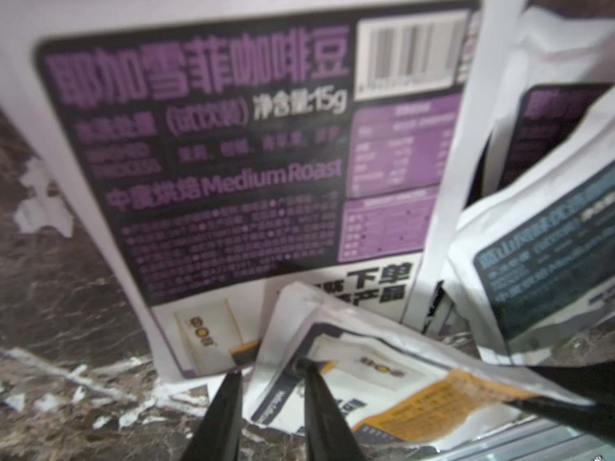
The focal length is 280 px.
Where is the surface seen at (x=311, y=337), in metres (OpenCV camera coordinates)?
(0.001, 0.032, 0.087)

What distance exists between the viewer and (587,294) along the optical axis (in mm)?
120

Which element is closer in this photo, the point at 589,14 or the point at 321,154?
the point at 321,154

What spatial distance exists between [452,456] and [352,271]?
209mm

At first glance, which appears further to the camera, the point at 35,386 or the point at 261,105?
the point at 35,386

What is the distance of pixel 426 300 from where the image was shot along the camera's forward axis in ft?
0.33

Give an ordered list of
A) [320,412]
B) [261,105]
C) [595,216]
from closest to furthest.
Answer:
1. [261,105]
2. [320,412]
3. [595,216]

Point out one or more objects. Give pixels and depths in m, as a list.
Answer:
- grey-blue pouch (572, 243): 0.101 m
- purple pouches (229, 157): 0.060 m

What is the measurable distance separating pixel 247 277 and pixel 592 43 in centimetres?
11.4

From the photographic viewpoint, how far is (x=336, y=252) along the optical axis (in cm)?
8.1

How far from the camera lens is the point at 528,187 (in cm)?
9.0

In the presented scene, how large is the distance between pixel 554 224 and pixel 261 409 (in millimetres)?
118

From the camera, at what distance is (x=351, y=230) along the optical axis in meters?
0.08

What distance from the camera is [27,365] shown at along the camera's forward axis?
0.275 ft

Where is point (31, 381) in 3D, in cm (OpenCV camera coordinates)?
(-9.9, 5.1, 8.7)

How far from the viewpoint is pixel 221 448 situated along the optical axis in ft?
0.20

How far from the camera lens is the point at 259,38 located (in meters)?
0.05

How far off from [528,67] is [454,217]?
43mm
